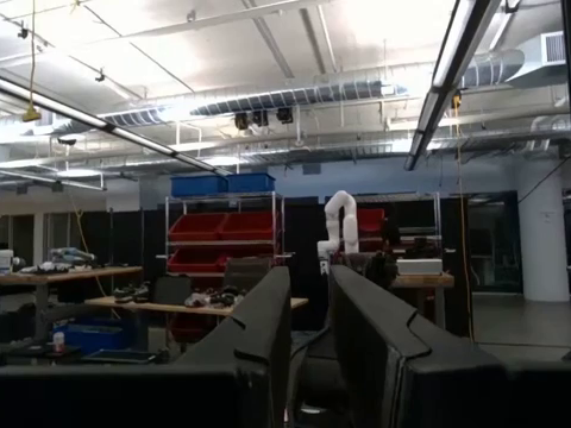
### Okay, how far behind point 207,321 does point 137,202 sit in cm? Round it.
about 199 centimeters

### How far is point 68,150 from where the picture was taken in cm? Round it.
about 511 centimeters

### How far from the camera would you say point 176,49 is in cm? Round it.
about 351 centimeters

### What's the spatial distance between point 458,211 and point 68,150 in cm? Round it.
about 495 centimeters

### From point 176,49, how far is point 207,321 in cm? Round it.
about 247 centimeters

### Estimate depth: point 99,304. In cm, please. Round it.
about 316 centimeters

### What depth does the camera see point 275,219 at in cm? Round it.
about 363 centimeters

